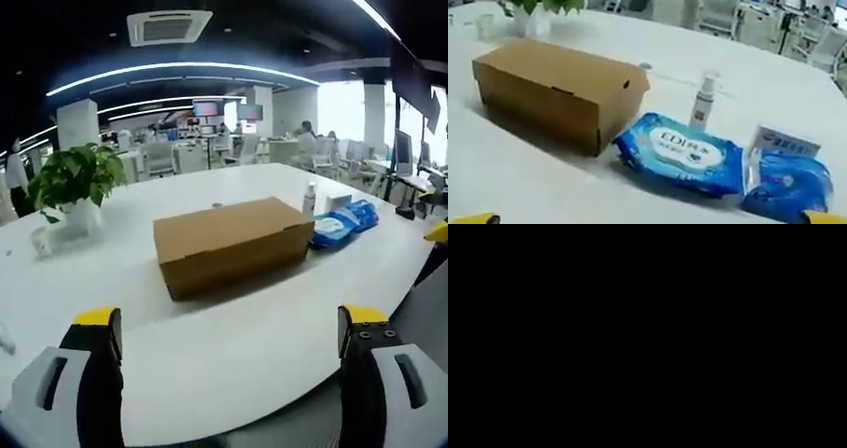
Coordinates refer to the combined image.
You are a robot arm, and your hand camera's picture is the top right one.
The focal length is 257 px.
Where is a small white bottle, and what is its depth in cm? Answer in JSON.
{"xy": [703, 102], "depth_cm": 39.7}
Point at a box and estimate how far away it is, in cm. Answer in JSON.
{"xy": [560, 94], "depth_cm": 34.1}
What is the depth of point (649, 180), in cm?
34.2
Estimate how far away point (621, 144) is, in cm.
34.3
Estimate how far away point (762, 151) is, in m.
0.342
